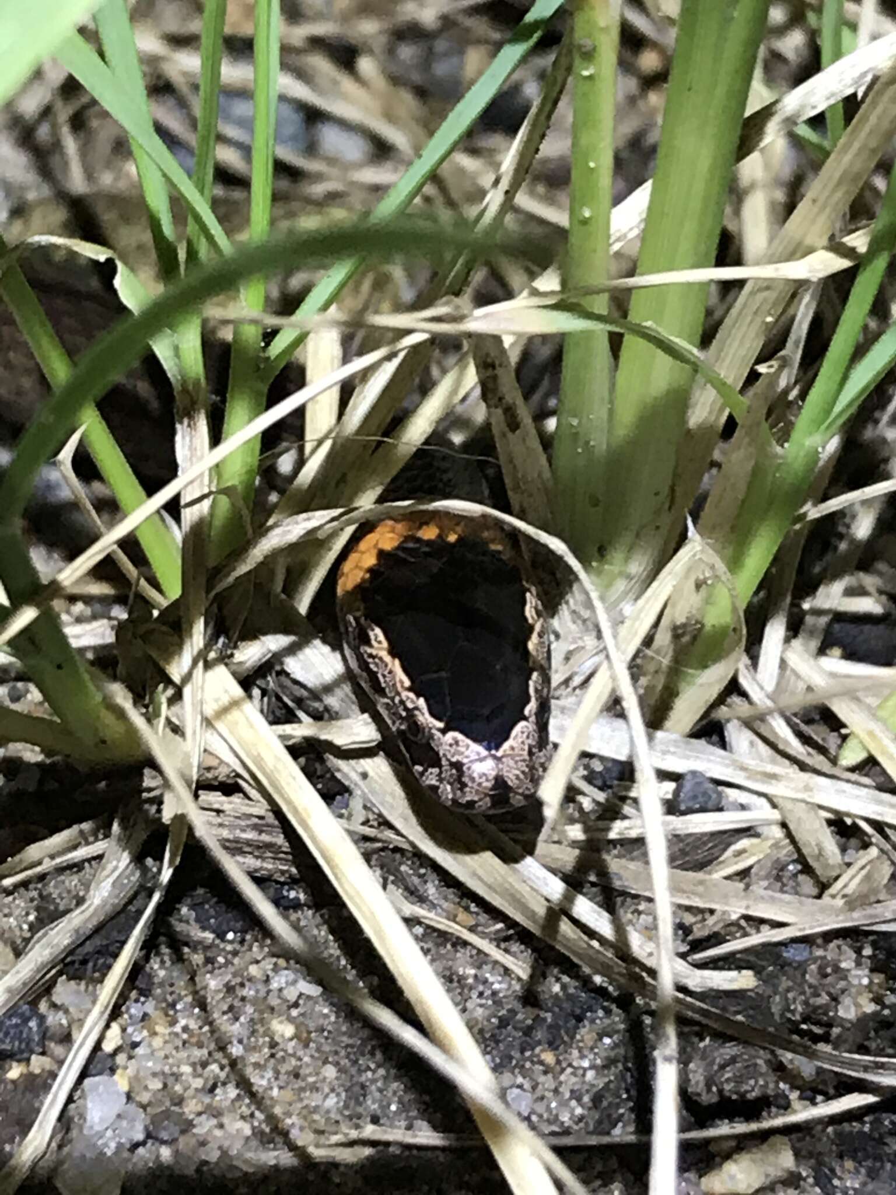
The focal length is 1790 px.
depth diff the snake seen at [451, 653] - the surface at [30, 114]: -3cm
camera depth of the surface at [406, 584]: 11cm
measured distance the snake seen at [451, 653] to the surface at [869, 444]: 4cm
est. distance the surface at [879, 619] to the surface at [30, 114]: 8cm
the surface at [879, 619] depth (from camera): 13cm
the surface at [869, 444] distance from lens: 13cm
